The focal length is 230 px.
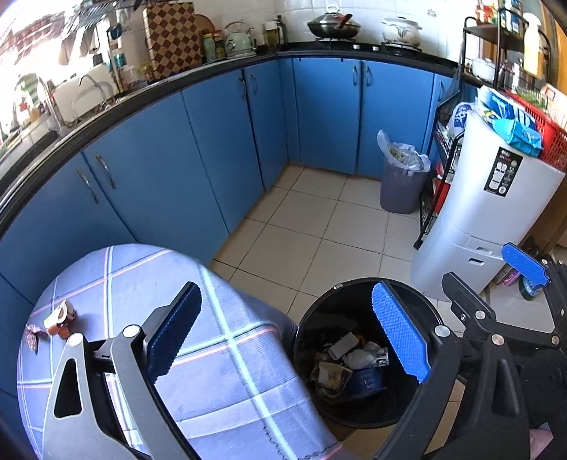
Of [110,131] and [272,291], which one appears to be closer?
[110,131]

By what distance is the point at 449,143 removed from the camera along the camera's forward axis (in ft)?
2.023

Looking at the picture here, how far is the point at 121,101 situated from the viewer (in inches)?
17.44

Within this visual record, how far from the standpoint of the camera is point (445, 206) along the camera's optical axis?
627 millimetres

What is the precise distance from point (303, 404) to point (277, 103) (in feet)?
4.262

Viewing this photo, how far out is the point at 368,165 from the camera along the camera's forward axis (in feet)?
4.150

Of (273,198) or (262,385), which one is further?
(273,198)

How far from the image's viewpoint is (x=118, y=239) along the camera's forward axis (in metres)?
0.526

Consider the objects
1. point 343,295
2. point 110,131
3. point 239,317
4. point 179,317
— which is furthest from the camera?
point 110,131

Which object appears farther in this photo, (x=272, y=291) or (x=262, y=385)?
(x=272, y=291)

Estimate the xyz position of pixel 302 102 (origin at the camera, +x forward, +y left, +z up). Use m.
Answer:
(1.142, -0.109, 0.725)

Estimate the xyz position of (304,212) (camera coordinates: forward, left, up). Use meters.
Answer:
(1.209, -0.114, 0.094)

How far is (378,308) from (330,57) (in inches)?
48.12

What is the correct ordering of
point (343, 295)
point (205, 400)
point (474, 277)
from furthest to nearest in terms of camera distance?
point (474, 277) > point (343, 295) > point (205, 400)

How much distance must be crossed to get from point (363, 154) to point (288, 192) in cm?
50.9

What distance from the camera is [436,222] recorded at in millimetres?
704

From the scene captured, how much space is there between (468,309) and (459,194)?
0.616 meters

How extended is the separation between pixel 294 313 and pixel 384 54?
1266 mm

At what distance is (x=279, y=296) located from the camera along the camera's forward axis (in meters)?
0.892

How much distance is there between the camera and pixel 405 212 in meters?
1.117

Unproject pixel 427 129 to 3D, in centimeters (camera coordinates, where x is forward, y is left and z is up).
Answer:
(92.9, -76.0, 52.6)

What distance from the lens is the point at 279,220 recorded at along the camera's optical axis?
1.180 m

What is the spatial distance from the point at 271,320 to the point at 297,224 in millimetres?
912
